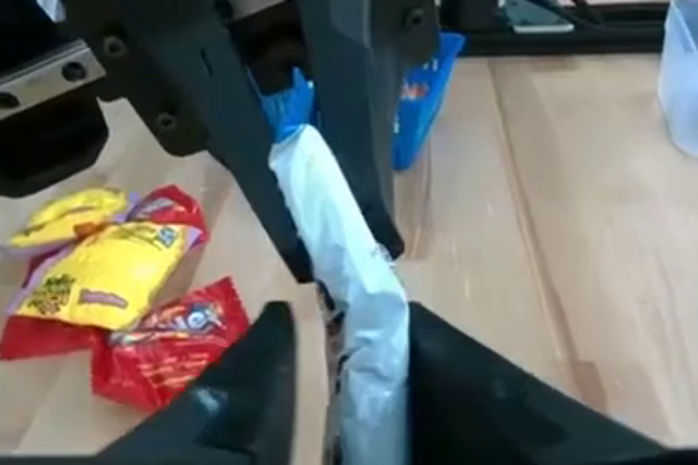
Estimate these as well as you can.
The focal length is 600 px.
Could you tell me how far to the left or right the yellow packet at 91,288 is from the fingers? Measure in mm. Roughly is fine. Answer: 112 mm left
How far do I need to slide sideways to line up with the red candy packet at 157,355? Measure in mm. Roughly is fine. Answer: 74 mm left
What's the vertical misalignment between the gripper heading and the red candy packet at 157,355, seen in the wrist cam? Measure in mm. Roughly is fine. Answer: 88 mm down
How much approach distance remains between the fingertips and the red candy packet at 157,355? Measure in mm. Roughly is fine. Answer: approximately 133 mm
How much does the wrist need to advance for the fingertips to be even with the yellow packet at 91,288? Measure in mm. Roughly is fine. Answer: approximately 165 mm
